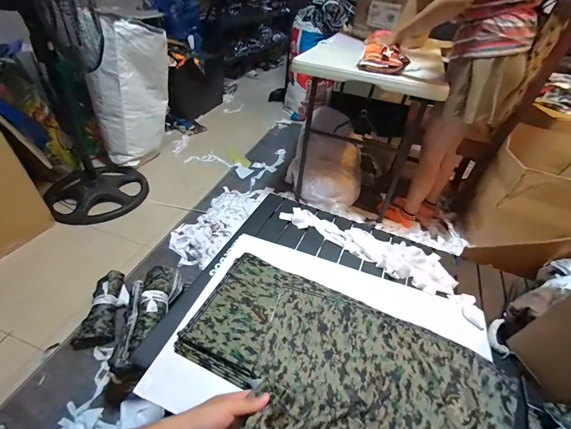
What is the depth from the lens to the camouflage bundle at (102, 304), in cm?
105.5
